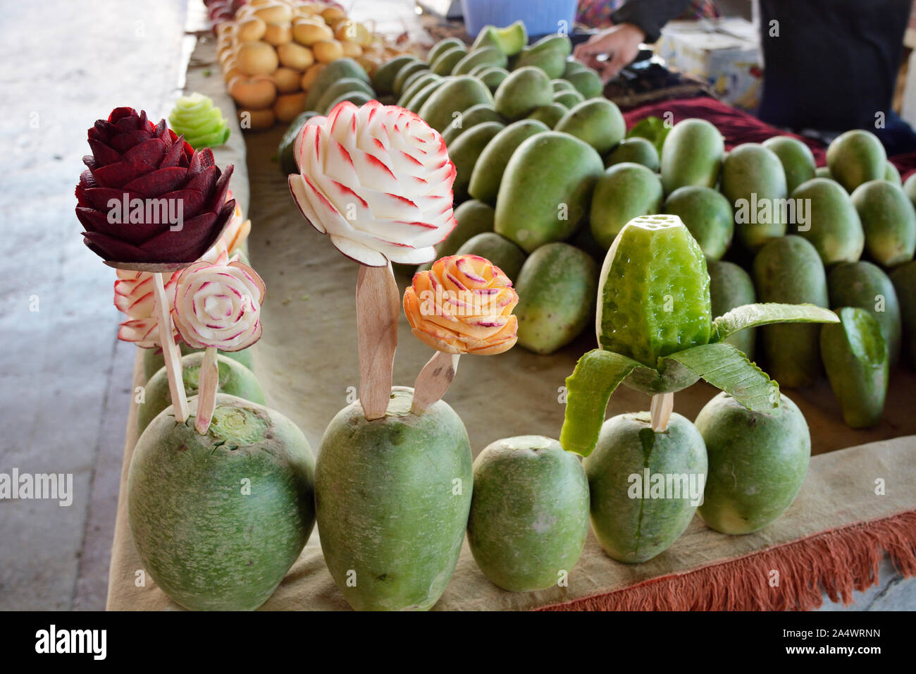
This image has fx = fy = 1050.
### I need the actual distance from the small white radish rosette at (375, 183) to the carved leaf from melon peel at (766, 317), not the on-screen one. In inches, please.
approximately 10.6 in

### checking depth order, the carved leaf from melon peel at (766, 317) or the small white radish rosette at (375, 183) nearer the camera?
the small white radish rosette

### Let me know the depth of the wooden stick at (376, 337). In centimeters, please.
approximately 61.1 cm

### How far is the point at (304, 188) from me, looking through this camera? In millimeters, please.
approximately 555 mm

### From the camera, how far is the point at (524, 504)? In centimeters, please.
approximately 66.9 cm

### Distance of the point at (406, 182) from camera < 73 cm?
yes

